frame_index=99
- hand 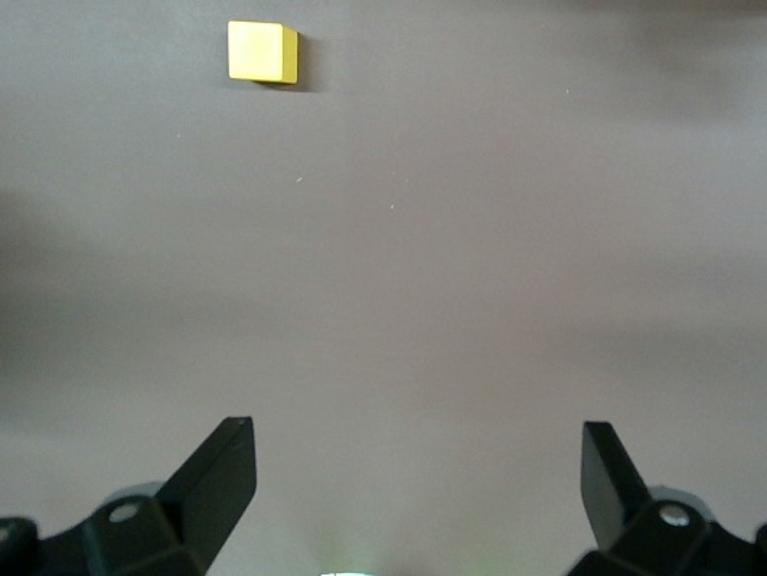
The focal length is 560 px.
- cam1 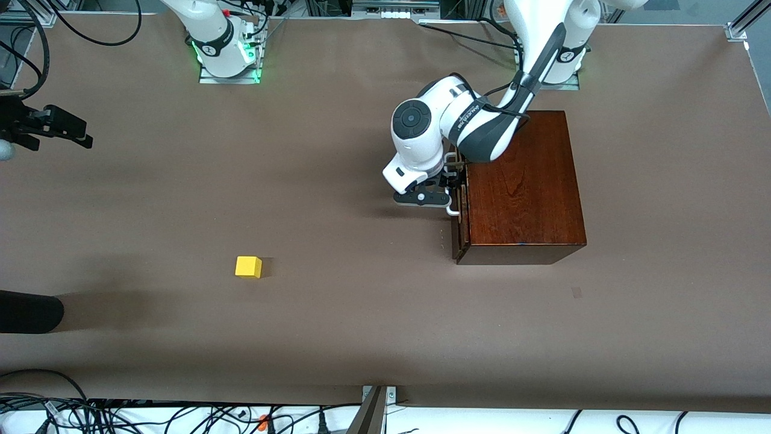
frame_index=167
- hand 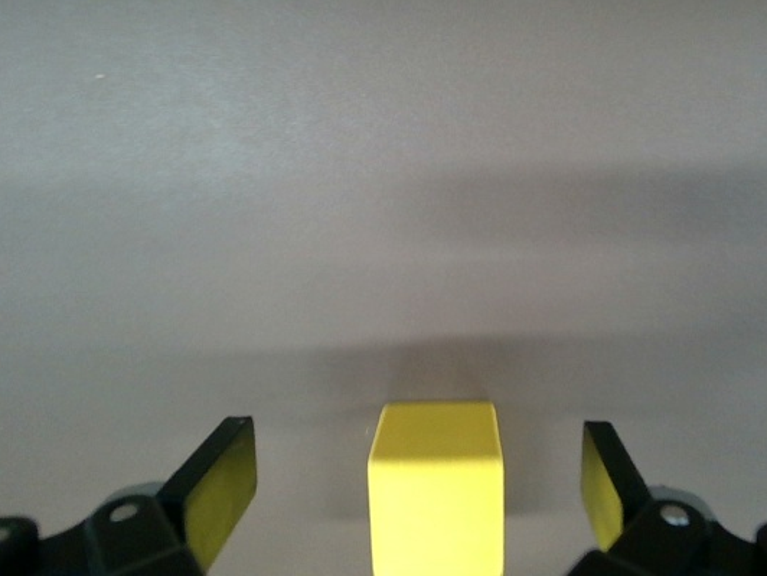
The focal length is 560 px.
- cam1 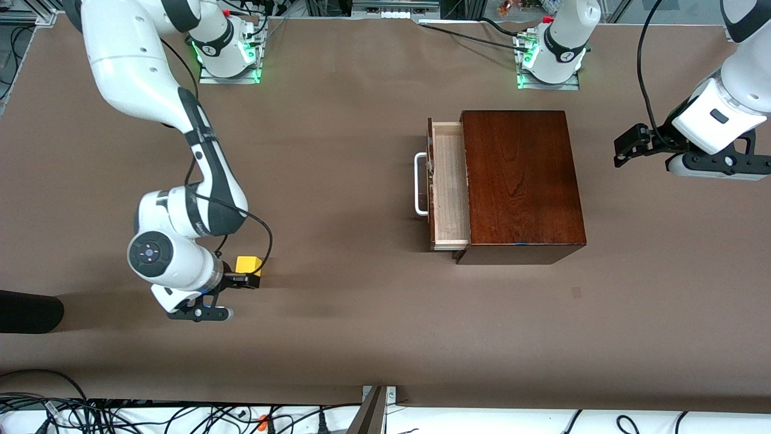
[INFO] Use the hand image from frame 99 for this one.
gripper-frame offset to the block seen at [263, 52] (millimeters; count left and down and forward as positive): 164, -181, 363
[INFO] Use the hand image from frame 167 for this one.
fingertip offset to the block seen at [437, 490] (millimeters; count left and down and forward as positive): -3, 37, 32
